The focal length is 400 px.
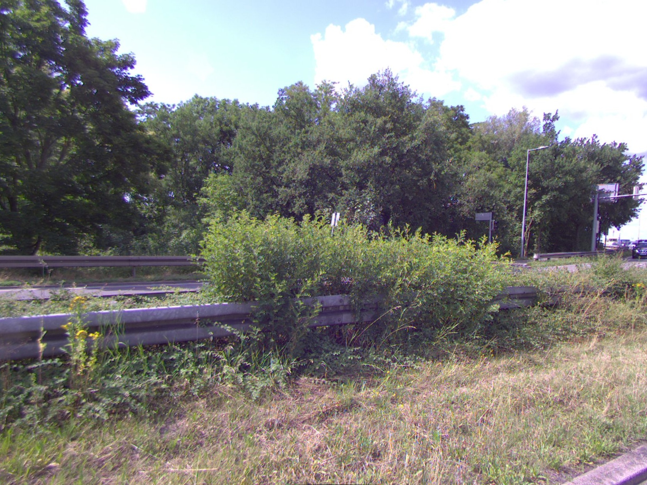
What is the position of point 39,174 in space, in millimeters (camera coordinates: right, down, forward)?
(-9577, -2192, 13754)

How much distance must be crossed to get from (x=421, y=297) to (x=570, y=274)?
343 cm

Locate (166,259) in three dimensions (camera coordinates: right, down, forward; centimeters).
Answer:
(-532, 56, 1374)

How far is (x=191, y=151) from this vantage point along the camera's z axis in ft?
136

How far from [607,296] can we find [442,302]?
421cm

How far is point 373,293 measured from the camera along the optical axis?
4.34 metres

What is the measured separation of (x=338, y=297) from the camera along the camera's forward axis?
13.7 ft

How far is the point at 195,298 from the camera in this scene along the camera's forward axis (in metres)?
3.76

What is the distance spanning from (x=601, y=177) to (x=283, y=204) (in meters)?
33.7

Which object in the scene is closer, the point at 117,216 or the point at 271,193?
the point at 117,216

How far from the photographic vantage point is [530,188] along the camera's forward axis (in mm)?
32518

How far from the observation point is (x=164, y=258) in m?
13.8

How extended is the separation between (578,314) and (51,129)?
14.8 m

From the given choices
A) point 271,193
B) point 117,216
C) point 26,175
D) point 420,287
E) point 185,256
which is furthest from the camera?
point 271,193

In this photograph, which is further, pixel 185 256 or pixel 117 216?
pixel 117 216

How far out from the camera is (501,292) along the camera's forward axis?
17.3 ft

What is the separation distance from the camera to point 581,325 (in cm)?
557

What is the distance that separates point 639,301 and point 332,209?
12911mm

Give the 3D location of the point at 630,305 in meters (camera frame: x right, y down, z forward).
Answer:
(4.75, 0.94, 6.00)

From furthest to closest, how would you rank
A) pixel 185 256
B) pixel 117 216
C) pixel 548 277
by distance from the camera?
pixel 117 216 → pixel 548 277 → pixel 185 256

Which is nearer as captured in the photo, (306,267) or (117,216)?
(306,267)

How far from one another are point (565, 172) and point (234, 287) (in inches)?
1424

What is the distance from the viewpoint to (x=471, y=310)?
16.3 ft
